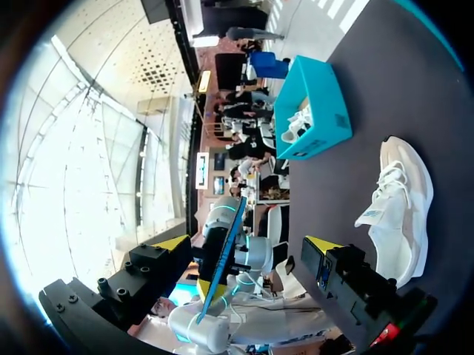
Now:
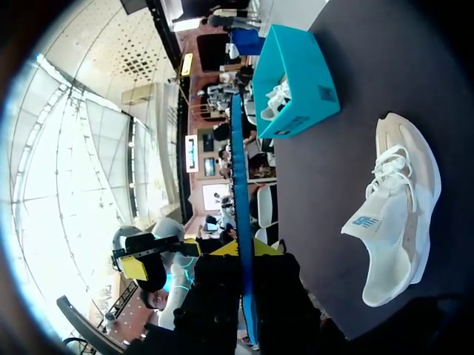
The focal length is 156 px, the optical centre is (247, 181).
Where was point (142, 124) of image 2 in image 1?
[155, 136]
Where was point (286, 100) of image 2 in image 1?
[306, 125]
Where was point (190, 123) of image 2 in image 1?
[203, 141]
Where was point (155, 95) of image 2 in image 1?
[170, 109]
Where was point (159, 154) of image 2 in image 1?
[169, 167]
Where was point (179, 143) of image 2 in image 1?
[190, 159]
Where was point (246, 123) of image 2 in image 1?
[261, 145]
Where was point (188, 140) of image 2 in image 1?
[200, 156]
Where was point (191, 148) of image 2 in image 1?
[202, 165]
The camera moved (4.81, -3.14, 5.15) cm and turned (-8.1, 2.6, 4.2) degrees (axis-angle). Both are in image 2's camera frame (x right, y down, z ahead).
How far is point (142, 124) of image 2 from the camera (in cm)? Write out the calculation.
In image 1: (155, 136)
Lens distortion: too large to triangulate
Estimated depth: about 492.1 cm
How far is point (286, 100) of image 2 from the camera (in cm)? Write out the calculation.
In image 1: (306, 125)
Lens distortion: too large to triangulate
Estimated depth: about 44.6 cm
